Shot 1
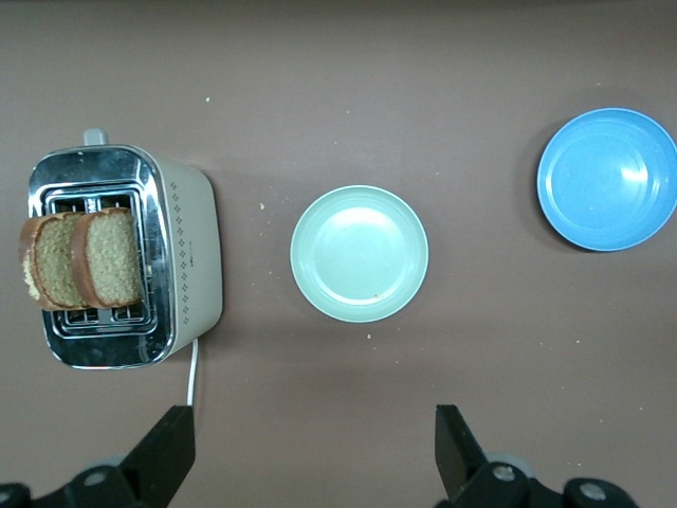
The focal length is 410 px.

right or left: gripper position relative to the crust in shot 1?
right
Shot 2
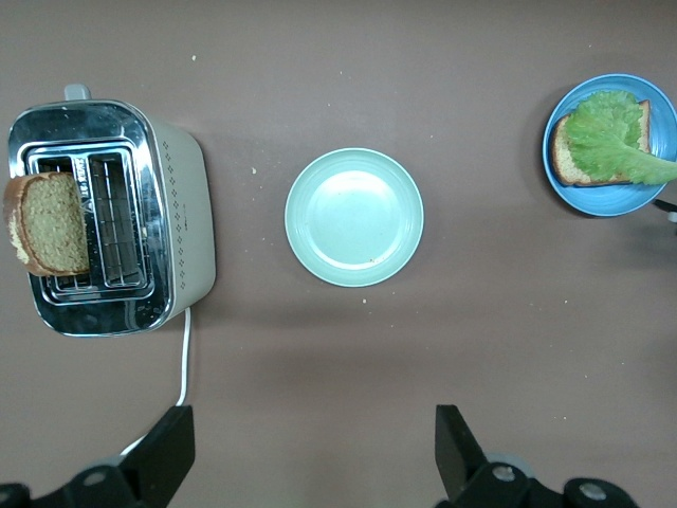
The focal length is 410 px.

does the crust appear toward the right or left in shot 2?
left
